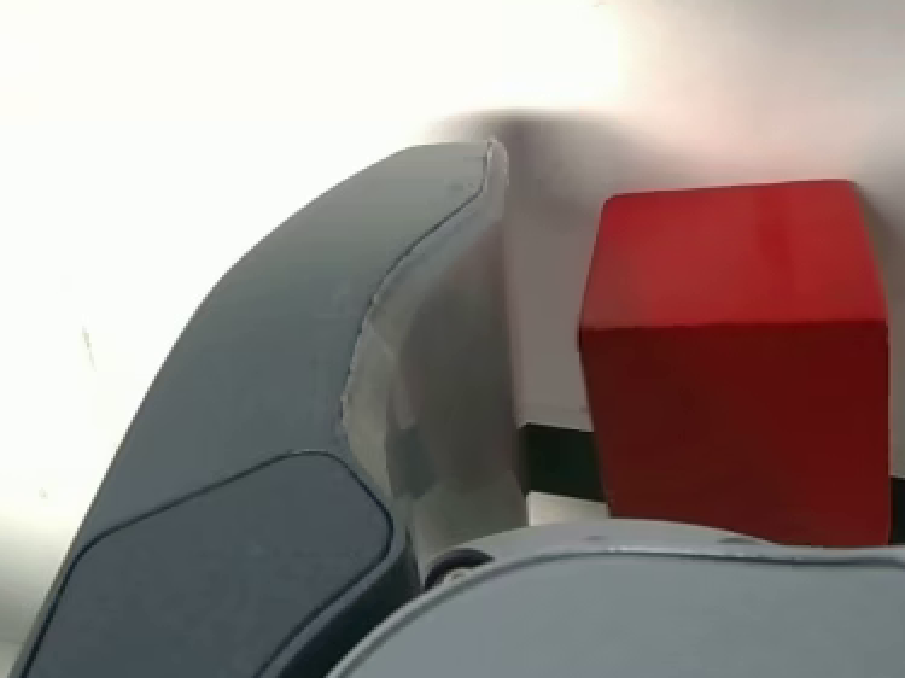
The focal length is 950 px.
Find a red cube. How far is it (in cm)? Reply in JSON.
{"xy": [734, 319], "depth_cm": 12.1}
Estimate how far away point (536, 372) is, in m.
0.18
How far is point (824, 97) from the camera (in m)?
0.14
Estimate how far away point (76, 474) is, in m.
0.22
